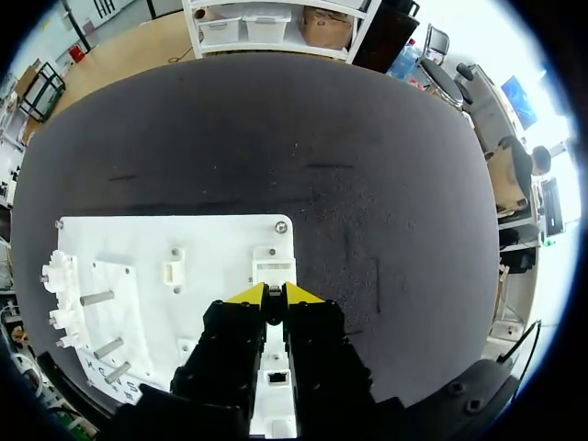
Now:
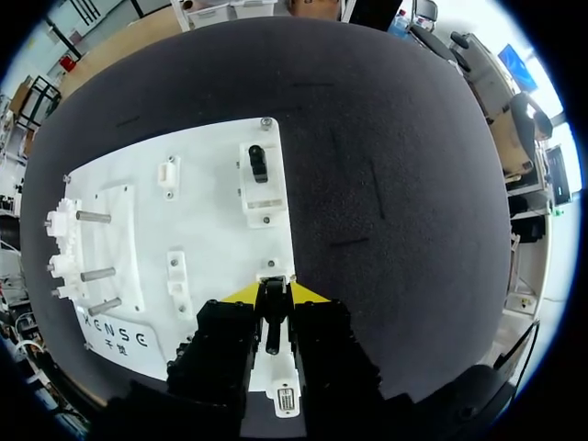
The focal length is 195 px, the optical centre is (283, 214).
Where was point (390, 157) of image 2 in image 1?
[396, 252]
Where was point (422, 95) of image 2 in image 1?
[435, 169]
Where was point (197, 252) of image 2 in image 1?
hidden
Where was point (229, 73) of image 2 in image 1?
[238, 139]
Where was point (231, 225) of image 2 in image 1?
hidden
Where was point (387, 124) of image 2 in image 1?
[399, 214]
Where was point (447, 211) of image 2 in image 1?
[438, 293]
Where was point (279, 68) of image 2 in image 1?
[296, 139]
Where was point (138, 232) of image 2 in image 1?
[144, 314]
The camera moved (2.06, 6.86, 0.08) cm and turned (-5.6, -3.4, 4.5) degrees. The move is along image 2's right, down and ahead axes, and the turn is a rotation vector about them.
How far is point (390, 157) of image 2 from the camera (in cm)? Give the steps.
Same point in image 1: (396, 252)
Lens distortion: too large to triangulate
Depth by eye ~ 16.4 cm
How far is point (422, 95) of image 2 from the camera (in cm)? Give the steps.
Same point in image 1: (435, 169)
Lens distortion: too large to triangulate
Depth by eye ~ 17.8 cm
